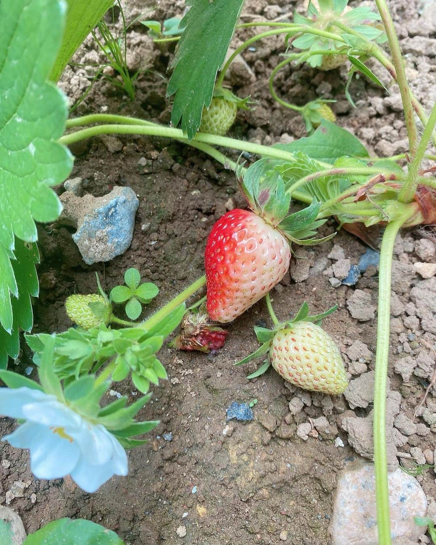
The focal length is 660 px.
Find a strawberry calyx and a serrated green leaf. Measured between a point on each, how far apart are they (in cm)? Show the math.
Strawberry calyx: at (271, 333), depth ≈ 18.5 cm
Serrated green leaf: at (328, 144), depth ≈ 21.7 cm
Offset in the image plane ≈ 6.3 cm
Depth offset = 21.7 − 18.5 = 3.2 cm
Straight-line distance = √(offset in the image plane² + depth offset²) = √(6.3² + 3.2²) = 7.1 cm
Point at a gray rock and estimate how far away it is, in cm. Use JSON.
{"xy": [101, 222], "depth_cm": 19.9}
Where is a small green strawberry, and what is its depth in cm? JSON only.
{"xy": [302, 353], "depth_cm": 17.8}
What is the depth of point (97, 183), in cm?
21.2
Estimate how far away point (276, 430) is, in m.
0.184
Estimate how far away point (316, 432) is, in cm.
18.4
